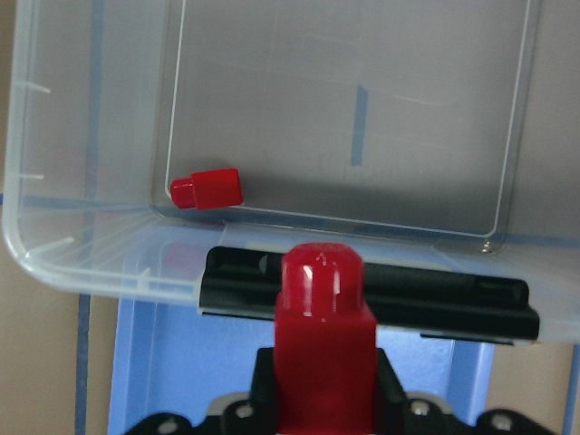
Input: Less than 900 millimetres between the lens and the point at column 81, row 326? Reply YES or NO.
Output: YES.
Input: Can you tell how far the point at column 441, row 217 is from the camera? No need to be exact. Don't use digits.
Output: Three hundred ninety-two millimetres.
Input: Determine the distance from the point at column 141, row 353 to the point at column 81, row 326. No need to be exact. Don't use digits.
Output: Sixty-three millimetres.
Input: How far from the camera would you say the point at column 241, row 79 is? No need to be exact. Don't use digits.
Output: Three hundred seventy millimetres.
Input: Depth to the point at column 357, row 218, please. No need to be exact. Don't use digits.
Output: Three hundred eighty-six millimetres.
Input: Camera-to-point at column 141, row 353 range? No need to be exact. Don't use digits.
Output: Three hundred seventy-three millimetres.
Input: What distance is the point at column 5, row 265 from the camera at? No need to be exact. Don't use digits.
Output: Three hundred seventy-four millimetres.
